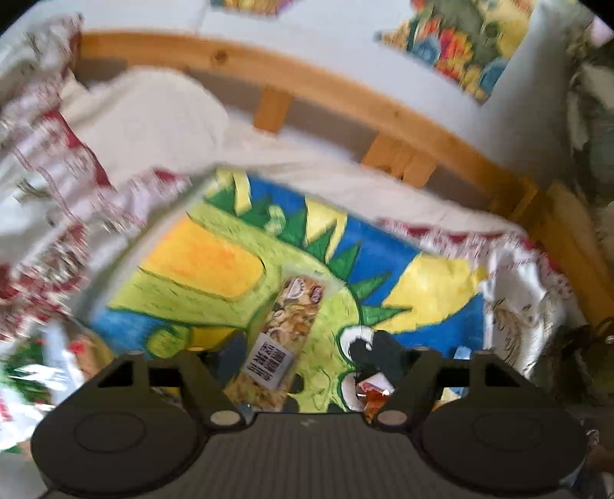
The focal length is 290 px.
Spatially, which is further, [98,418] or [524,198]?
[524,198]

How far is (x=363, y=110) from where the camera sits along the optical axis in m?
0.375

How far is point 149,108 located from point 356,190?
1.013 ft

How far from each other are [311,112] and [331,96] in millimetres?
45

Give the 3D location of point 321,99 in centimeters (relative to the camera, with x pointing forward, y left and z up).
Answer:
(36.9, -1.8, 24.8)

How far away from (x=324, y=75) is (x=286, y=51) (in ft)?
0.322

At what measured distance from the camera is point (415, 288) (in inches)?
12.33

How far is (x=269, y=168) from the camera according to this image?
343 mm

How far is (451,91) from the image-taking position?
1.253 ft

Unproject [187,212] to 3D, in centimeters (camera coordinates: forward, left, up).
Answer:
(29.7, 13.8, 6.2)

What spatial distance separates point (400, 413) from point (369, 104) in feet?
1.375

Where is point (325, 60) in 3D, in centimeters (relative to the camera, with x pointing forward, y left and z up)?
(37.6, -2.6, 33.7)

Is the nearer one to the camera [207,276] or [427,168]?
[207,276]

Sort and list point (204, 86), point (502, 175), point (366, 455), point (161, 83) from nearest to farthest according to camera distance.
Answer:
point (366, 455) → point (161, 83) → point (204, 86) → point (502, 175)

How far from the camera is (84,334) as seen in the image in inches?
5.81

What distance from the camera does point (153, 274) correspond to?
24.1 centimetres

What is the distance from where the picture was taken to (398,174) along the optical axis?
0.438 meters

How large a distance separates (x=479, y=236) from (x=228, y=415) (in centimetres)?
42.0

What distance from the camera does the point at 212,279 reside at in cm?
25.8

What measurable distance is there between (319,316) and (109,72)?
0.539 meters

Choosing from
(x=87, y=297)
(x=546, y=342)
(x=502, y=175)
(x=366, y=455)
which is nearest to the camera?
(x=366, y=455)

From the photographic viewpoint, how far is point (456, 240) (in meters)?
0.363

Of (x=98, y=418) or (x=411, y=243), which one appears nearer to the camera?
(x=98, y=418)
